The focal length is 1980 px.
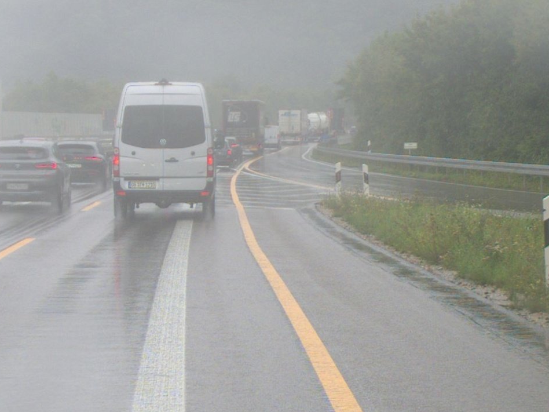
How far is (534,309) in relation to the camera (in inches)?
716

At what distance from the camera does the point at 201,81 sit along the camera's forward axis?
123ft

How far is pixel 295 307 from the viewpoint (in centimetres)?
1821

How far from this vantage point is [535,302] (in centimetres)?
1820

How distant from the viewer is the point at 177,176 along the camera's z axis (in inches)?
1464

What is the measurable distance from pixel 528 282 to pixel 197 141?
17286 mm

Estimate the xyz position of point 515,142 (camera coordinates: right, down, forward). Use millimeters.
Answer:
(9669, -2545, 80289)

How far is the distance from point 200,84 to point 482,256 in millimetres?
14417

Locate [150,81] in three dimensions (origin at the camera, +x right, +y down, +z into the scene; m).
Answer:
(-2.34, -2.34, 37.43)

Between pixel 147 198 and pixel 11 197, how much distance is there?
5.39 meters

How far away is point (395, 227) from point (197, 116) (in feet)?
18.1

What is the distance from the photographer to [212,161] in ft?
122

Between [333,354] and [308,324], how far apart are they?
235 centimetres

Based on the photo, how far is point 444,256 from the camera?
2496 centimetres

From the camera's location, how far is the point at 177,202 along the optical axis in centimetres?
3785

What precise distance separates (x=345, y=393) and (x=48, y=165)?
3036 cm

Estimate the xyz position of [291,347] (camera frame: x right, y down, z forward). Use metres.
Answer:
(0.12, 1.02, 14.49)

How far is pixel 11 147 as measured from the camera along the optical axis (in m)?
41.7
